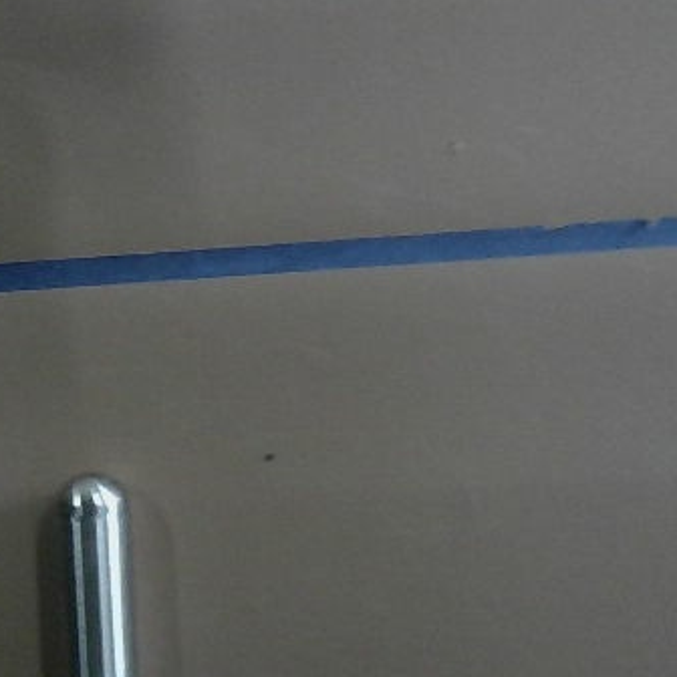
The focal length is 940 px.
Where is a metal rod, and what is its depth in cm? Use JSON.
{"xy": [97, 506], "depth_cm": 30.7}
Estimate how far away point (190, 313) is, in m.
0.319
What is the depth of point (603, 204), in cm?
30.8
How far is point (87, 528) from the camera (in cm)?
30.8
